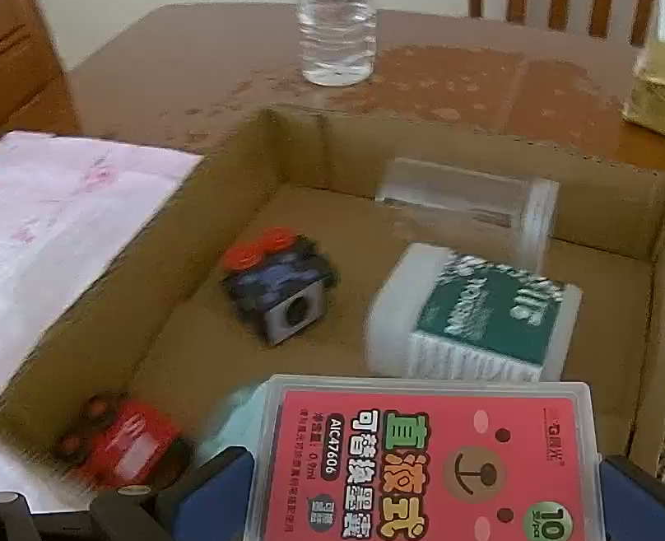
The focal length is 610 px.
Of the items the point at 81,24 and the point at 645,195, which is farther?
the point at 81,24

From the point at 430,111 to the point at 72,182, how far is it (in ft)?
0.941

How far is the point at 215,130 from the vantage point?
1.588 ft

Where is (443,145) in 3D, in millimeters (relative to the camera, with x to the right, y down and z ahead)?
(59, -69, 327)

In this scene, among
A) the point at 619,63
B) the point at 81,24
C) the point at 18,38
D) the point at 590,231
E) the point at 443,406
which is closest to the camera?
the point at 443,406

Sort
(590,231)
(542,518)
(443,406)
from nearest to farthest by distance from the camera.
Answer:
(542,518) → (443,406) → (590,231)

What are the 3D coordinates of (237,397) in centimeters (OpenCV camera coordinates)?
(-4.2, 5.4, 26.0)

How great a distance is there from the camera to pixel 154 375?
30.0 cm

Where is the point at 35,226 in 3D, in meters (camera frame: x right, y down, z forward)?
(-0.226, -0.036, 0.425)

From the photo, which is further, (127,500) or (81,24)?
(81,24)

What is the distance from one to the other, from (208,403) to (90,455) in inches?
2.49

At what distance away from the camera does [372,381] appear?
0.145 meters

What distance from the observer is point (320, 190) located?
38.9 cm

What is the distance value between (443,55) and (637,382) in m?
0.369

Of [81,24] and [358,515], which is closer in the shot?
[358,515]

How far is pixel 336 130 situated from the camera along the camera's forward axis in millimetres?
353

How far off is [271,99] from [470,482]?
17.12 inches

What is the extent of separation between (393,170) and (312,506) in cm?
21.8

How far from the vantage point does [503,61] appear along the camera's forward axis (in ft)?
1.685

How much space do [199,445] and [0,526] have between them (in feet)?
0.592

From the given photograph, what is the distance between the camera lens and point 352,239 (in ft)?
1.162

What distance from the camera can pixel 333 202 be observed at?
1.246 feet

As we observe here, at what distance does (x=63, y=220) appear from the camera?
42.2cm
